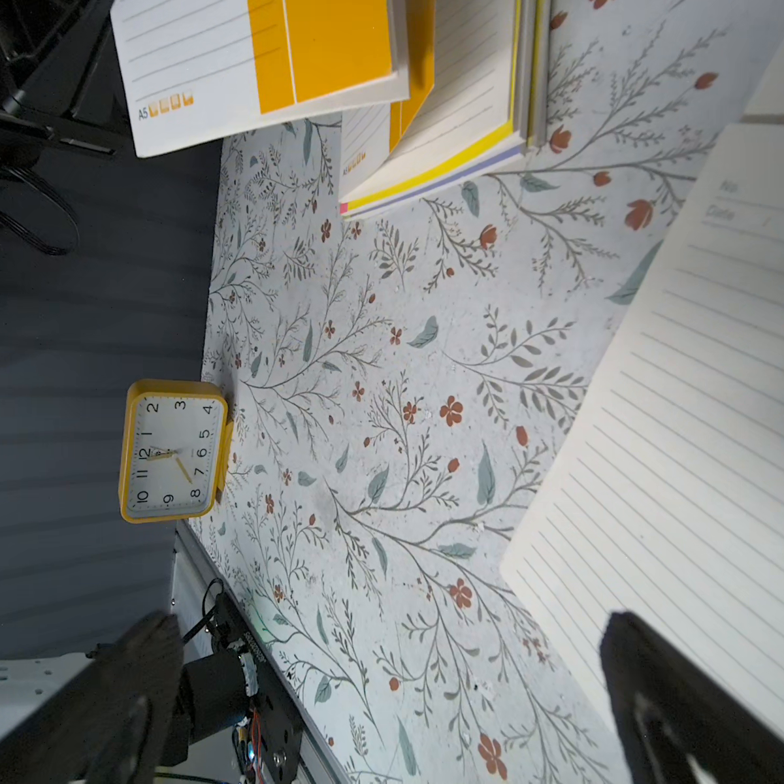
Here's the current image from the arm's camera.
> Picture the camera frozen in place: which way must the yellow clock near 177,426 move to reach the horizontal centre of the image?
A) left B) right
B
> What 3D move in camera directions (left/right, up/down, forward/back) takes the notebook near 229,66 to the position of the orange strip near 268,34? Round it.
2 cm to the right / 1 cm up / 1 cm back.
> Using the yellow clock near 177,426 as the baseline, is the orange strip near 268,34 closer to the camera or farther from it?
A) farther B) closer
B
> The yellow clock near 177,426 is the goal: which vertical direction on screen gets the notebook near 229,66 there?
A) down B) up
A
